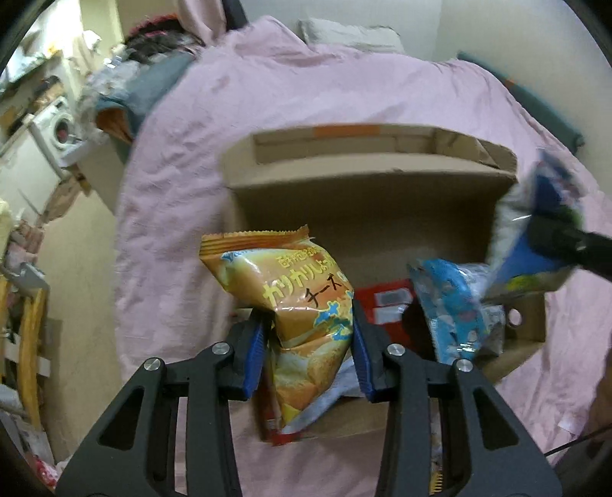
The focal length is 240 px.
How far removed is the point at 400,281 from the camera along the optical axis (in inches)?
8.26

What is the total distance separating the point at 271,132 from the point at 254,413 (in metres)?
0.31

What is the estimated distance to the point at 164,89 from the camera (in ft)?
1.04

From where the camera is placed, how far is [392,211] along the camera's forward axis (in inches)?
9.24

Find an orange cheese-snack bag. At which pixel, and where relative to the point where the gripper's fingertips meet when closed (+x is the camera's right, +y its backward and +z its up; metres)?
[295,302], offset (-0.005, 0.040, 0.013)

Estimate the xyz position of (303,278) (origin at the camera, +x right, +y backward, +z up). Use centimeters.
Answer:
(-0.2, -10.0, -1.4)

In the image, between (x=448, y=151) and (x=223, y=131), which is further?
(x=223, y=131)

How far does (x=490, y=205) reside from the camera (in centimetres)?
21.4

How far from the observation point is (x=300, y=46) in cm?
64.1

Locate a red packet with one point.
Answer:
(386, 302)

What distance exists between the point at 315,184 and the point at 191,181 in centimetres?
24.4

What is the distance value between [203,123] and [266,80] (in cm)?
31.4

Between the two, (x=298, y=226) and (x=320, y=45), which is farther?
(x=320, y=45)

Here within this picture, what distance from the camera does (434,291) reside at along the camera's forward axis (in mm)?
178

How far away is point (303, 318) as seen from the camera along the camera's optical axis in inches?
3.53

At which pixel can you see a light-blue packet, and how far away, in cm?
(455, 306), 16.4 cm

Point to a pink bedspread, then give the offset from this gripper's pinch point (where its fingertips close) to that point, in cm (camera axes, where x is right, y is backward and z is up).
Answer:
[268,115], offset (-7.7, -28.3, 29.4)

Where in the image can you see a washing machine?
[54, 126]

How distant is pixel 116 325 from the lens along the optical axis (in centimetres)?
21.6

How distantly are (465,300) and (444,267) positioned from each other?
0.04m

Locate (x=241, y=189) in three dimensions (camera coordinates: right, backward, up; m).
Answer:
(-0.046, -0.156, 0.039)

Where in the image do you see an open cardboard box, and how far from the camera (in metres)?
[363,199], 0.200 metres
